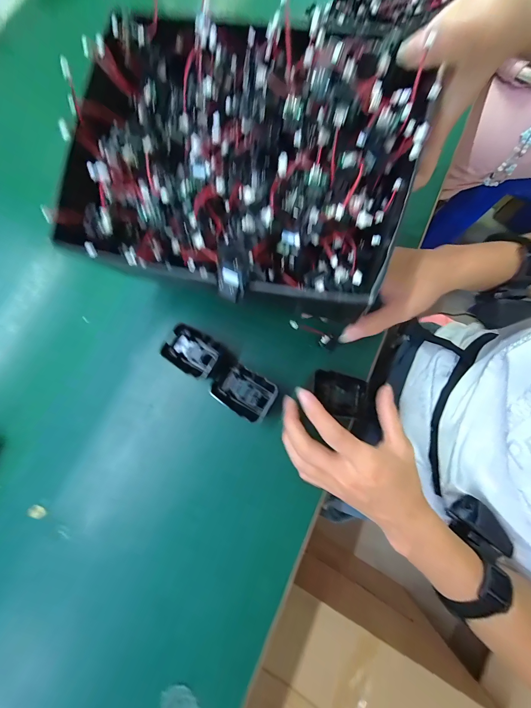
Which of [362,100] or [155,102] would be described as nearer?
[362,100]

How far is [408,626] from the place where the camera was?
725mm

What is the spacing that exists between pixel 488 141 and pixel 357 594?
0.98 m

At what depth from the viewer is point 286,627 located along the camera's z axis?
58.7 cm

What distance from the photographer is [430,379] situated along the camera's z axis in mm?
395

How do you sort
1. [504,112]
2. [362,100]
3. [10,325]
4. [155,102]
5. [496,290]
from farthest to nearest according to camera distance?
1. [504,112]
2. [10,325]
3. [496,290]
4. [155,102]
5. [362,100]

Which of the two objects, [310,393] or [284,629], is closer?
[310,393]

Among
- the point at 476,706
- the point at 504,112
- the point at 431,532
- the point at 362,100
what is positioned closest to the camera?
the point at 362,100

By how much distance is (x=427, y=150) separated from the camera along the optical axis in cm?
22.6

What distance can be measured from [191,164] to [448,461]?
403 millimetres

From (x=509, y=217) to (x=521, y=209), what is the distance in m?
0.05

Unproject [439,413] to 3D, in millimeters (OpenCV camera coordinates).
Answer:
(222, 72, 383)

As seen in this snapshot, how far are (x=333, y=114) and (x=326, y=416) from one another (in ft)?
0.74

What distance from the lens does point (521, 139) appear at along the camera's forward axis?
1.537 feet

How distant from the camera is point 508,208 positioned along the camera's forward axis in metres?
1.14

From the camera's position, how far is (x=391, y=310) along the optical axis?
0.28 meters

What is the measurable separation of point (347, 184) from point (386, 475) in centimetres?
23.9

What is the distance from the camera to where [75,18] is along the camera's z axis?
0.51 meters

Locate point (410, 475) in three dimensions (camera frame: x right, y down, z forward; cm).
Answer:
(13.4, 10.9, 28.2)

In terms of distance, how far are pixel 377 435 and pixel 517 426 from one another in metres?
0.12

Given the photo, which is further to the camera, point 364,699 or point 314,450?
point 364,699

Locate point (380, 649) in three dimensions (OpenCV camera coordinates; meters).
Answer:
(0.211, 0.534, 0.583)

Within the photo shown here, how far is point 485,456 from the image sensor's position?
0.32 m
